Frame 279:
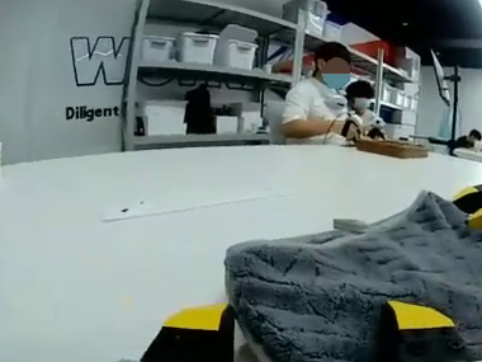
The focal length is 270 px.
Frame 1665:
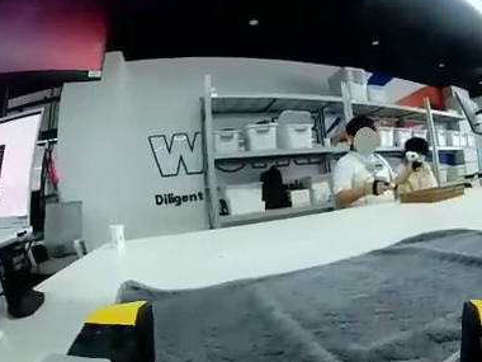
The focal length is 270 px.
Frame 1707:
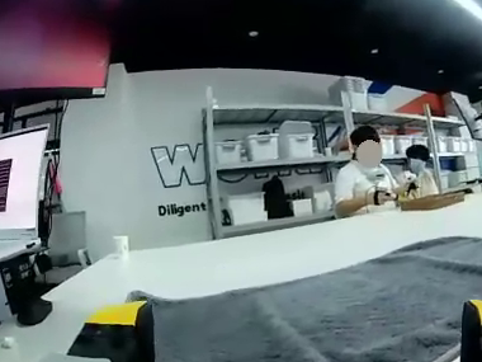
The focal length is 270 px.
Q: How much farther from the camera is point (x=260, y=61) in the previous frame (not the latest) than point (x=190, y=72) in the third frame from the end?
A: 0.87 m
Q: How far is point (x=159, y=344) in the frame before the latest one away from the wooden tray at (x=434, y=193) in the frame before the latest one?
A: 1.37 m
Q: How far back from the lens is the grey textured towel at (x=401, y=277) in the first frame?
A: 0.13 m
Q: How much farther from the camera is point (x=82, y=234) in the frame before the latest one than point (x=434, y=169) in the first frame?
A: 1.46 m
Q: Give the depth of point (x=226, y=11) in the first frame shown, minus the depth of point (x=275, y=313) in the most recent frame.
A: 1.71 m
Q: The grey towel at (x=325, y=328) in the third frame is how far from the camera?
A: 0.26 m
